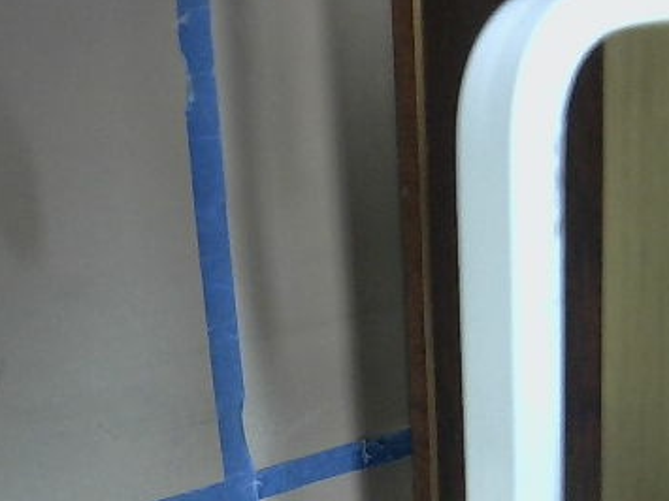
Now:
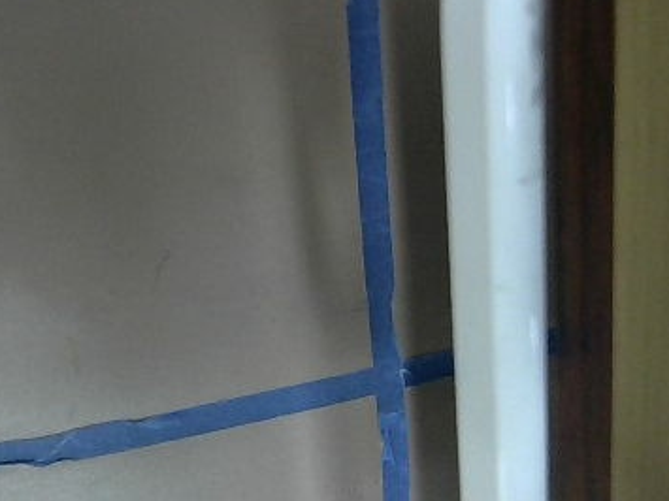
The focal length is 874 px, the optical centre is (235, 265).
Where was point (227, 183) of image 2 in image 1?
[62, 296]
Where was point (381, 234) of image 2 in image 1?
[229, 343]
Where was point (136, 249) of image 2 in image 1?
out of view
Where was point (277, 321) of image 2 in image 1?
[121, 438]
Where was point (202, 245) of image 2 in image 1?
[36, 362]
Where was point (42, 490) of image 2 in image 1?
out of view
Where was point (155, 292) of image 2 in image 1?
out of view
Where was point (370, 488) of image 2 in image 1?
out of view
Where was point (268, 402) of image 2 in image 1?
out of view
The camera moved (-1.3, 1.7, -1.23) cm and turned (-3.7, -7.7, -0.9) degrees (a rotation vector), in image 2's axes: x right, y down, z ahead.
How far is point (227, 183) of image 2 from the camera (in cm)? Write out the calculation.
Match in image 1: (62, 296)
Lens distortion: small
With the camera's turn undone = (62, 296) rotated by (3.7, 7.7, 0.9) degrees = (182, 238)
Disparity in y = 238 - 183 = 55 px
Pixels from centre = 238 - 265 = -27 px
Depth = (focal length * move down - pixels from centre * move ahead) / disparity = (874 * 1.7 - (-27) * (-1.23)) / 55 = (1485.8 - 33.21) / 55 = 1452.59 / 55 = 26.4 cm
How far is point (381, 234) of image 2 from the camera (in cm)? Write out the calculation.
Match in image 1: (229, 343)
Lens distortion: small
With the camera's turn undone = (229, 343) rotated by (3.7, 7.7, 0.9) degrees = (346, 287)
Disparity in y = 287 - 234 = 53 px
Pixels from centre = 287 - 265 = 22 px
Depth = (focal length * move down - pixels from centre * move ahead) / disparity = (874 * 1.7 - 22 * (-1.23)) / 53 = (1485.8 - (-27.06)) / 53 = 1512.86 / 53 = 28.5 cm
